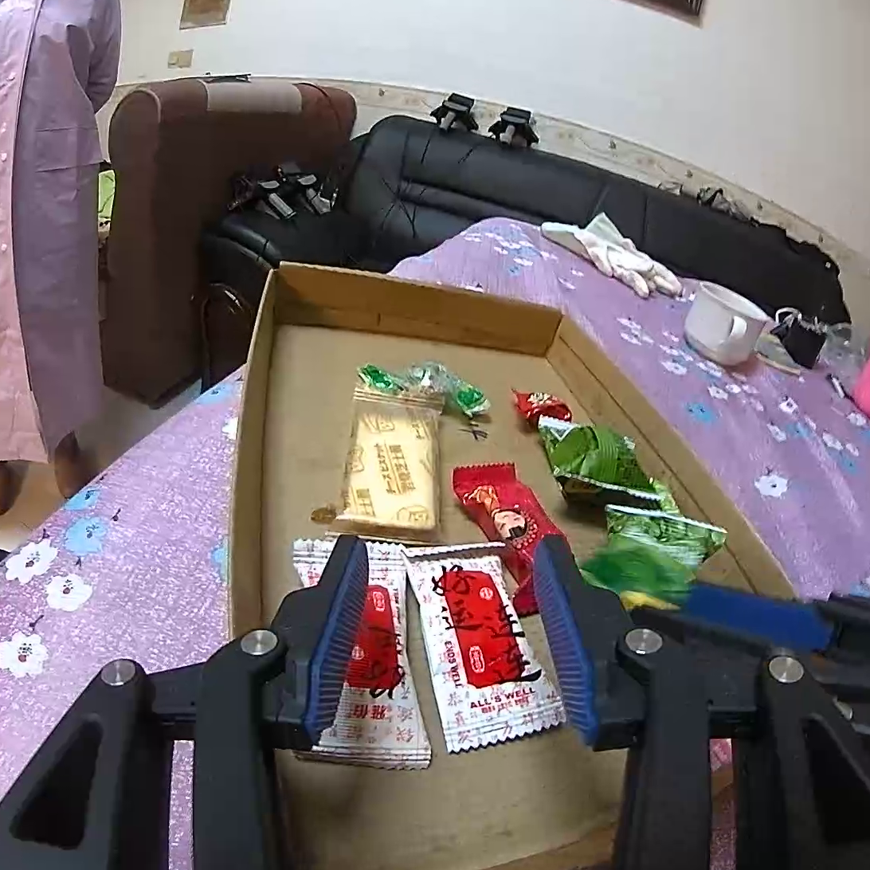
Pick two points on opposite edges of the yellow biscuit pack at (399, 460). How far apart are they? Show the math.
Real size ≈ 3.9 cm
Edges: (347, 453), (440, 467)
Size in the image = √((440 − 347)² + (467 − 453)²) = 94 px
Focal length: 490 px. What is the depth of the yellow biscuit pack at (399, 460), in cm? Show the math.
Depth = focal length × real size ÷ size in the image = 490 × 3.9 ÷ 94 = 20.3 cm
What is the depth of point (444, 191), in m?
1.479
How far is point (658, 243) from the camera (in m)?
1.407
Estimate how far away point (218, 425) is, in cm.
21.4
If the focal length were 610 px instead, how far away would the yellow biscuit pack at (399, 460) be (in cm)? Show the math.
Depth = focal length × real size ÷ size in the image = 610 × 3.9 ÷ 94 = 25.3 cm
